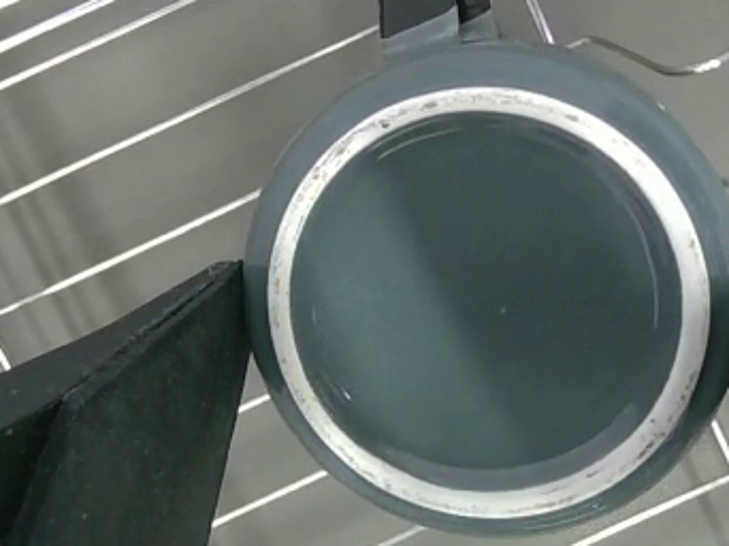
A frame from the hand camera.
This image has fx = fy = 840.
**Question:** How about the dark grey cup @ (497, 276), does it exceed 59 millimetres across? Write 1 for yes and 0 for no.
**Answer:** 1

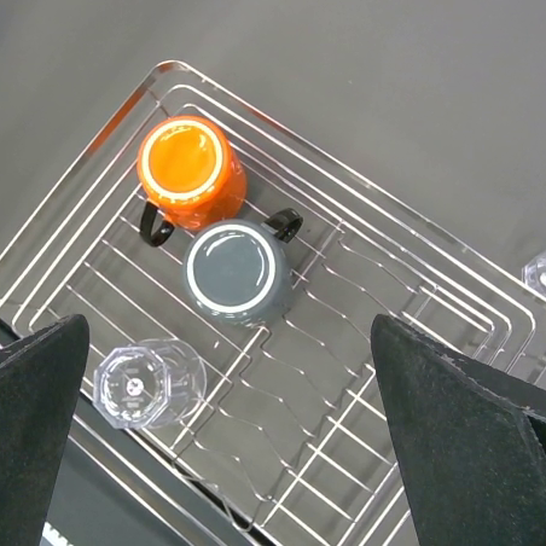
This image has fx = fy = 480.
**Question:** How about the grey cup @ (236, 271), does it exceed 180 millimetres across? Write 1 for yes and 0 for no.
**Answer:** 0

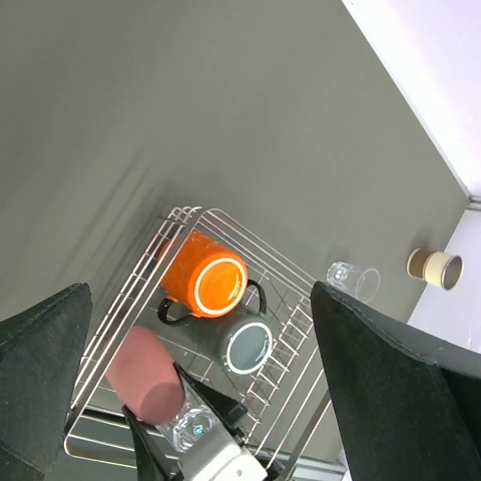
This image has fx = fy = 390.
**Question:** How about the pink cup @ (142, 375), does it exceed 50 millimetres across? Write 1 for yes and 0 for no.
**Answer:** 1

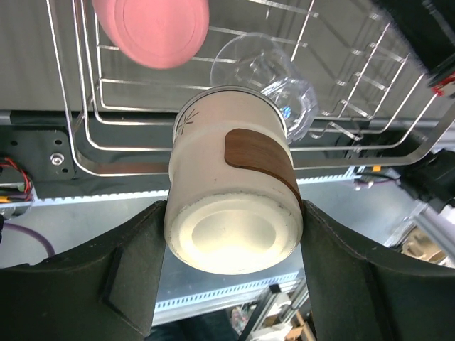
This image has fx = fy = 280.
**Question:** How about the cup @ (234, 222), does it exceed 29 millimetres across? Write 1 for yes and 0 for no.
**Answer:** 1

